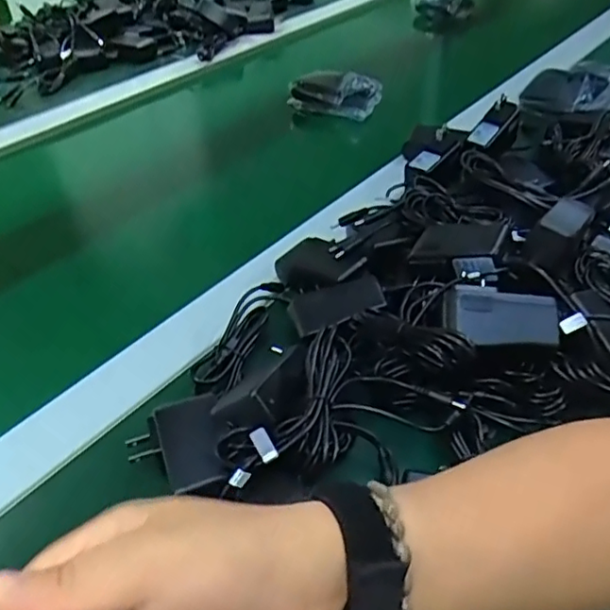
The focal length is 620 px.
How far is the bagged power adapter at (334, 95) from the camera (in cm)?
83.0
